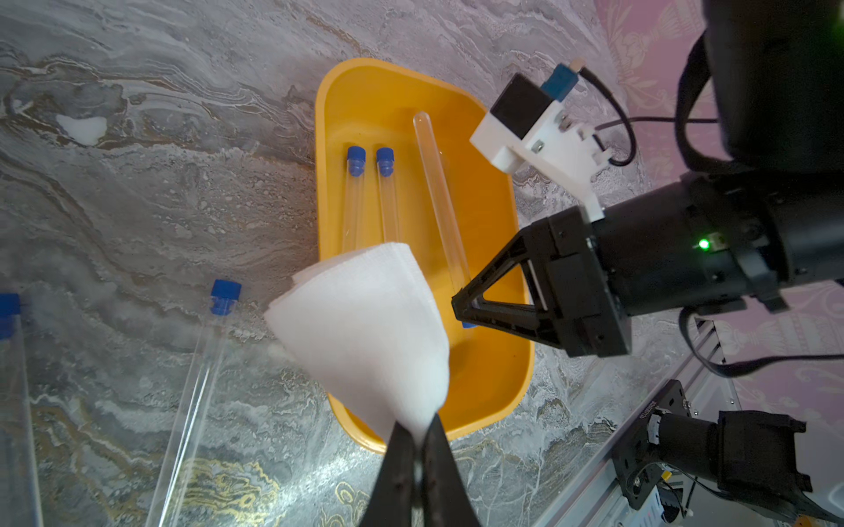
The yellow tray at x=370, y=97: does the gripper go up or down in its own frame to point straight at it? Up.
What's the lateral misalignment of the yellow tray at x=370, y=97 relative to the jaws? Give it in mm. Left 38 mm.
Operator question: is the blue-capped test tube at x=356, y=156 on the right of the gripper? No.
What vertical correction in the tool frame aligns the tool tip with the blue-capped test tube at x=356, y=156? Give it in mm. Up 48 mm.
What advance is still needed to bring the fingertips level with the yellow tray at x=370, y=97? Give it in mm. About 201 mm.
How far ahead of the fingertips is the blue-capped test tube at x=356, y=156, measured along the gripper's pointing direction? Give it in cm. About 19.3 cm.
